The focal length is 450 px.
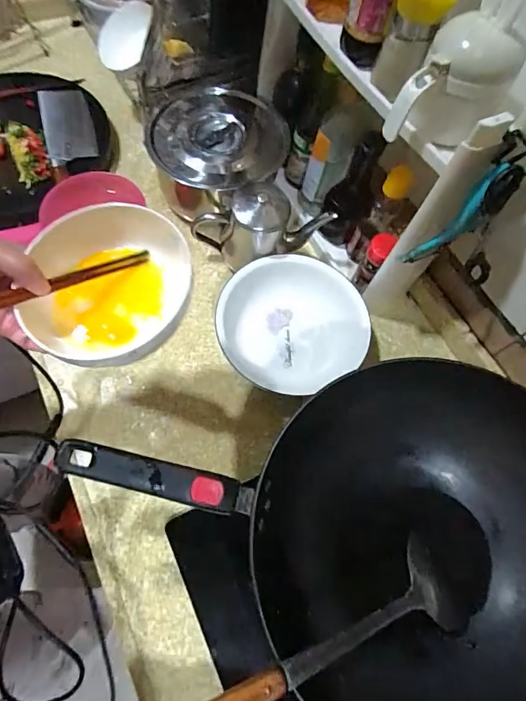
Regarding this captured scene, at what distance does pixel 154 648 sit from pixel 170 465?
25.1 centimetres

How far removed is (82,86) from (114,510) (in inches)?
29.88

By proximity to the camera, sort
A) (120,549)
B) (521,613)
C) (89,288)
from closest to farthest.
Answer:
(89,288) → (521,613) → (120,549)

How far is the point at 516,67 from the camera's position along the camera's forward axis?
15.06 inches

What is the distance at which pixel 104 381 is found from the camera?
0.64 metres

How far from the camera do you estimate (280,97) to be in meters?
0.68

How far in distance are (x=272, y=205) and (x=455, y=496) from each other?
43.6 cm

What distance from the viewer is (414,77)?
40.9 cm

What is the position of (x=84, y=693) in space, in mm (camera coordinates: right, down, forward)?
(-427, 793, 1117)

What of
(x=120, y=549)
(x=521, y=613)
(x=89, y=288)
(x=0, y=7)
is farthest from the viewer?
(x=0, y=7)

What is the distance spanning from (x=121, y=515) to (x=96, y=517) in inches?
1.18

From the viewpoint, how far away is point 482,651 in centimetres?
51.1

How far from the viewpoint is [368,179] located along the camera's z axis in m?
0.64

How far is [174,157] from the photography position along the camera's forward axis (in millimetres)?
657

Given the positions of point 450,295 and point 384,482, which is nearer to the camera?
point 384,482

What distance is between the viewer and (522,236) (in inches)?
21.58

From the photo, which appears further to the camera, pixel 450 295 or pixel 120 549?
pixel 450 295

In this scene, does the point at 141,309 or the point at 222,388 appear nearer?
the point at 141,309

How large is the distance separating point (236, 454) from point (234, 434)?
2.7 cm

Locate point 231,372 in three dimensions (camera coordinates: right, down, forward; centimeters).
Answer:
(-5.1, 2.6, 66.7)

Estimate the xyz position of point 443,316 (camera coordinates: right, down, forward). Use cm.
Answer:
(27.6, -6.0, 72.0)

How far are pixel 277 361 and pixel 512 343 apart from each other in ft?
1.04

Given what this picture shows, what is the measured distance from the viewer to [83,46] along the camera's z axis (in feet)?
2.95
